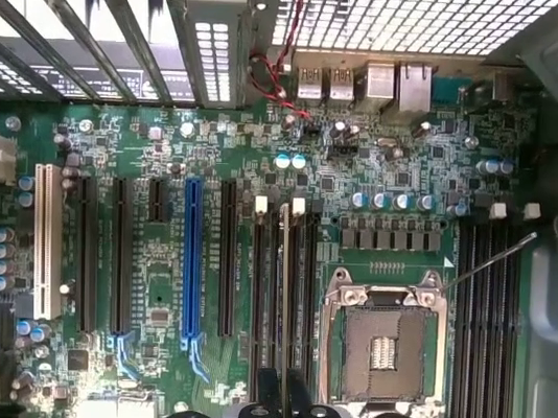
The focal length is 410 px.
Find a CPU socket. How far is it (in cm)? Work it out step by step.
Pixel: (386, 346)
Edges: (321, 334), (446, 340)
Span in the image = √((446 − 321)² + (340 − 334)²) = 125 px
True span ≈ 7.7 cm
Distance = focal length × true span / span in the image = 410 × 7.7 / 125 = 25.3 cm
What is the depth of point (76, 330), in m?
0.236
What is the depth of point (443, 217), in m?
0.248
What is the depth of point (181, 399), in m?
0.246
